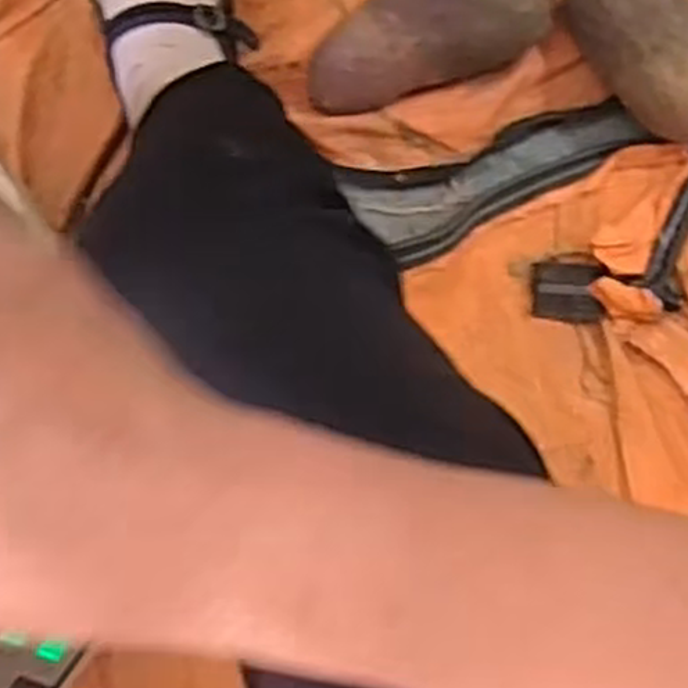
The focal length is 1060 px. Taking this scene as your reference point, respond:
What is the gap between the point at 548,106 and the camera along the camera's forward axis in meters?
0.743

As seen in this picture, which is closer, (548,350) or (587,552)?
(587,552)

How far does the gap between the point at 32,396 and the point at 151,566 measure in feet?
0.129

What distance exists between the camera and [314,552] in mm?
208

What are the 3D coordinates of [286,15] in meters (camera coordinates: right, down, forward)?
(-0.042, -0.237, 0.760)

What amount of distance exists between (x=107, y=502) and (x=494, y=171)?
0.594 meters

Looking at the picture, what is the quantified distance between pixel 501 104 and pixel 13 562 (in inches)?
24.13

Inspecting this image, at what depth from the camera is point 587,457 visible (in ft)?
2.408

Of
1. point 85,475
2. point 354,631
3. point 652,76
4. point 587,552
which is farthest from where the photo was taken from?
point 652,76

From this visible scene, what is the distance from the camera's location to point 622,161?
0.750 metres

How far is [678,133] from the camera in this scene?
702mm

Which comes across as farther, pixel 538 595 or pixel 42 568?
pixel 538 595

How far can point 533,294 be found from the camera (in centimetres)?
73.6

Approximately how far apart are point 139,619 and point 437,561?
0.063 m

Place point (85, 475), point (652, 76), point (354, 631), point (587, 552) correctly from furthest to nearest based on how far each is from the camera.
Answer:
point (652, 76) > point (587, 552) > point (354, 631) > point (85, 475)

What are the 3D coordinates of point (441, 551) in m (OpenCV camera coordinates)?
(0.020, 0.043, 0.222)

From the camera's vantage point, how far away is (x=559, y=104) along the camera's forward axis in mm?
744

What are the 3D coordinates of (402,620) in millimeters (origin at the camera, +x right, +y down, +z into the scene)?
(12, 56, 217)

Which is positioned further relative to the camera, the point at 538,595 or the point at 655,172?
the point at 655,172

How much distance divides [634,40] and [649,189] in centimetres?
10.5

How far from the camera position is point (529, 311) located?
2.419 ft

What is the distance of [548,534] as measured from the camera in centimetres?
23.5
